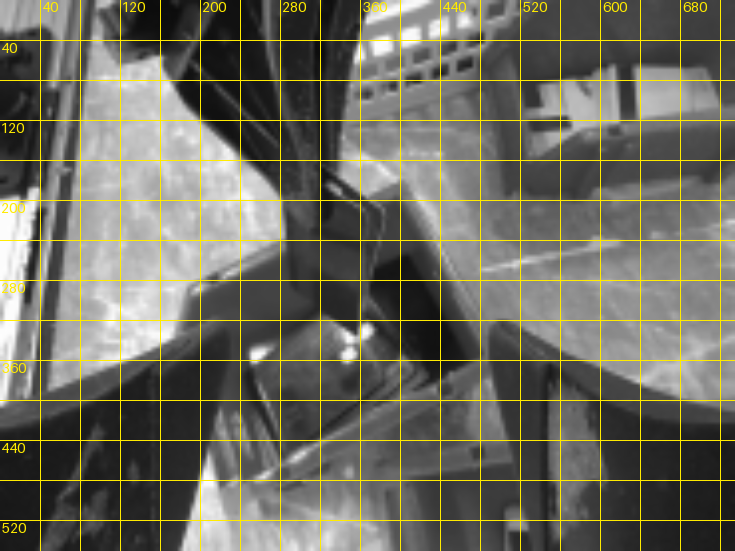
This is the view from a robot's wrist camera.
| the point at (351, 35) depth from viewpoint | 16.0 centimetres |
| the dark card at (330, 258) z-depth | 21.5 centimetres |
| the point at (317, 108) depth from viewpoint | 16.7 centimetres |
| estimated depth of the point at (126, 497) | 8.6 centimetres |
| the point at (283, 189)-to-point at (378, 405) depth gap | 8.9 centimetres |
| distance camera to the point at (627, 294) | 29.7 centimetres |
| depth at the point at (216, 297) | 26.6 centimetres |
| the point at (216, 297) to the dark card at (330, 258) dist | 9.1 centimetres |
